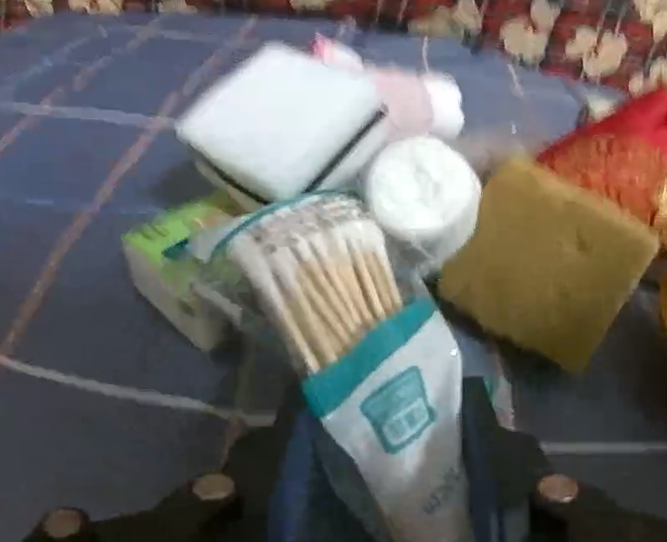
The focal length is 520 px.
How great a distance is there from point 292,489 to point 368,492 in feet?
0.066

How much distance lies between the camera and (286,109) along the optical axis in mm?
166

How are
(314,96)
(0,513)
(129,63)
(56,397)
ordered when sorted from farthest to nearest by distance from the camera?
(129,63) > (314,96) > (56,397) > (0,513)

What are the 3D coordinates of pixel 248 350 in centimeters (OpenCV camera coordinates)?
(-2.9, 2.7, 17.2)

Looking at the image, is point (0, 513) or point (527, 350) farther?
point (527, 350)

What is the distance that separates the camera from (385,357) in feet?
0.356

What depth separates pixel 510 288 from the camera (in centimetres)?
17.0

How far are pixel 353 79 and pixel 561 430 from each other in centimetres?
14.4

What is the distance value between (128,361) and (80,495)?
2.00 inches

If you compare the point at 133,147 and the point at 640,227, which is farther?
the point at 133,147

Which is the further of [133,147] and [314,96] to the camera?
[133,147]

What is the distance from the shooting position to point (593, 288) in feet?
0.526

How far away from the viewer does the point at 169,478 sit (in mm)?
133

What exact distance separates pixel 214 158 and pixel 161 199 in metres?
0.081

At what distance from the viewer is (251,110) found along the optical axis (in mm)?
165

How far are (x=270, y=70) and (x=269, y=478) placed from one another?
14.2cm

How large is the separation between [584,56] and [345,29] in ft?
0.900

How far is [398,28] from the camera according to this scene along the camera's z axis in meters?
0.492

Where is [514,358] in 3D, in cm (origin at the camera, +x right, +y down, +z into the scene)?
(6.7, 3.3, 18.1)

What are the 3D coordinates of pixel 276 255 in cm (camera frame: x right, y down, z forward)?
(-1.3, -0.4, 12.1)

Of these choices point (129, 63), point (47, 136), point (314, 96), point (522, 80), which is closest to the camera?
point (314, 96)

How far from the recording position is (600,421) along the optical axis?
0.161 metres

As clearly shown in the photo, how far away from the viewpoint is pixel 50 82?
0.326 metres
